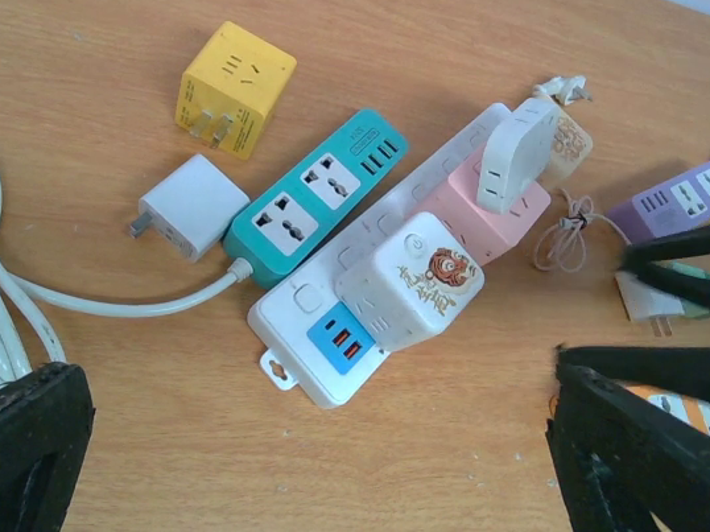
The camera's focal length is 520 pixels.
Q1. Tell me the width of the adapter @ (296, 214) in the real world. (in cm)
A1. 4.7

Q2. For a two-finger grasp, how wide is the yellow cube @ (234, 82), in cm?
A2. 6.0

Q3. What is the distance between the camera and the yellow cube @ (234, 82), in cm?
A3. 33.2

Q4. How far does the camera sit from the plug @ (195, 202), in cm?
A4. 32.2

